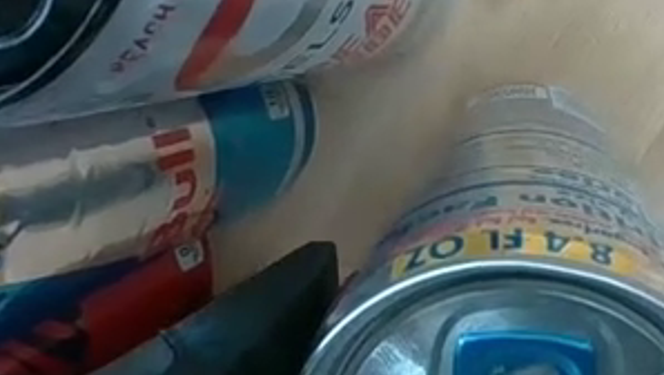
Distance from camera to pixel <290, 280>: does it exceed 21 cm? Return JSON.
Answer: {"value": false}
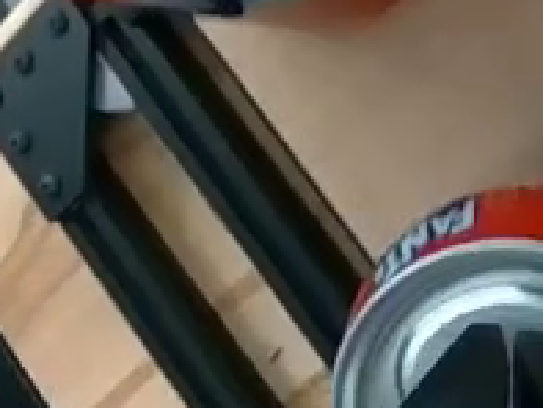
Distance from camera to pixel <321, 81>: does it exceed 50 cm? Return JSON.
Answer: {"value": false}
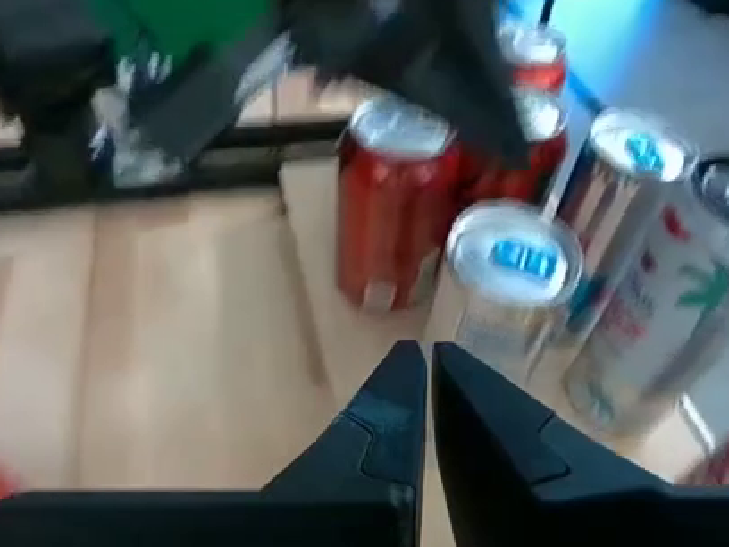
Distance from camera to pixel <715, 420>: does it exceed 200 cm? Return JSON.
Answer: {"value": false}
